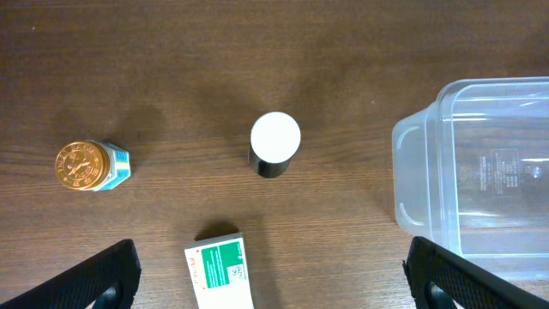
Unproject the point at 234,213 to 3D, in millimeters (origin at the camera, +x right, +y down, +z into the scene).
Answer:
(-39, 56, 270)

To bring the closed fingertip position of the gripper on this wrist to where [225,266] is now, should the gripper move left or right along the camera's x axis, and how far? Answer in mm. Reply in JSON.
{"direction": "left", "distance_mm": 42}

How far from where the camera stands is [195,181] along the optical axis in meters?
0.271

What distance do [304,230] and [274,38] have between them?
0.641 ft

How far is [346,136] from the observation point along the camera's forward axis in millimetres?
280

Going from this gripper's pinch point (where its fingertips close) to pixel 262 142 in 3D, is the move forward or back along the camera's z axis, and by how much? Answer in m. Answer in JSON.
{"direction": "forward", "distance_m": 0.068}

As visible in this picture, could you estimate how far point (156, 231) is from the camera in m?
0.266

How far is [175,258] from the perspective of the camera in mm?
265

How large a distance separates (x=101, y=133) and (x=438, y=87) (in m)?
0.344

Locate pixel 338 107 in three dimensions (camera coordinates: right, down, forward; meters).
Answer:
(0.064, -0.048, 0.282)

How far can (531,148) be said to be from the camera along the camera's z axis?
286 mm

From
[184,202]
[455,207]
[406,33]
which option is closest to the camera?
[455,207]

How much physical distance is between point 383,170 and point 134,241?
252 mm

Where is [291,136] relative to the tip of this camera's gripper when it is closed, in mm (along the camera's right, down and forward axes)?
(10, -45, 69)

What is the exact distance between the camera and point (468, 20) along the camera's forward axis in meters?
0.294

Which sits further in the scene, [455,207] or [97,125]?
[97,125]

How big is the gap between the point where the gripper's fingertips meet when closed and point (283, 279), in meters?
0.193

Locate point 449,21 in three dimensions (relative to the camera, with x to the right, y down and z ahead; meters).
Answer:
(0.186, -0.143, 0.293)

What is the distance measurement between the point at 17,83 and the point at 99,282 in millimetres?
302

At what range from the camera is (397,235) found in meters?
0.275

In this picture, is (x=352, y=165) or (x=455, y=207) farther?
(x=352, y=165)

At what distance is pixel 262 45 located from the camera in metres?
0.283

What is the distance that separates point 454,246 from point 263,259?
0.161 metres

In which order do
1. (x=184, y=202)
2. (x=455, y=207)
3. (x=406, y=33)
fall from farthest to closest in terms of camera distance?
(x=406, y=33), (x=184, y=202), (x=455, y=207)

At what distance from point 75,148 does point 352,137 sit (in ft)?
0.800

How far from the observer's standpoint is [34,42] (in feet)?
0.899
